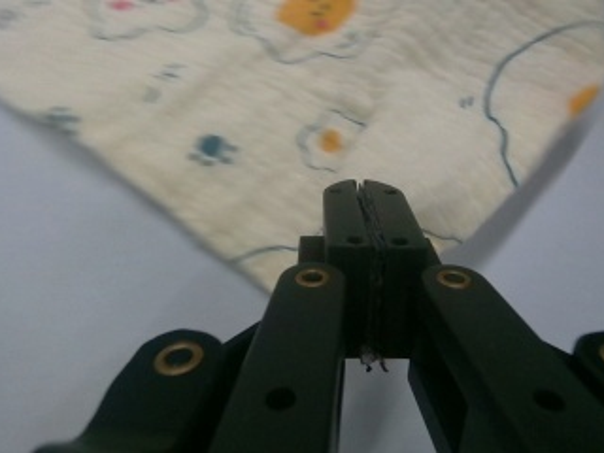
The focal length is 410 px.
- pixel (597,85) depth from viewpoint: 17.4cm
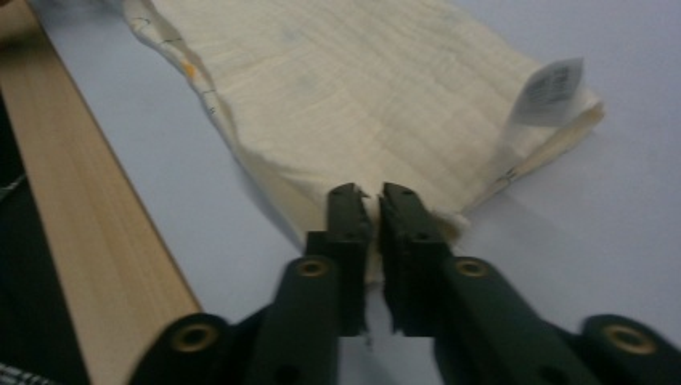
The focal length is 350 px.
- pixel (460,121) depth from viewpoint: 14.0cm
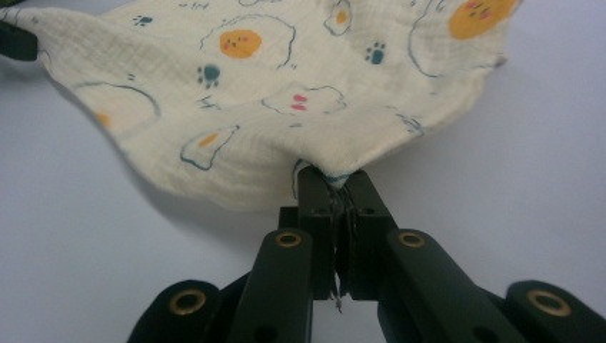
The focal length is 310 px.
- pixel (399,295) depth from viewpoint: 6.5cm
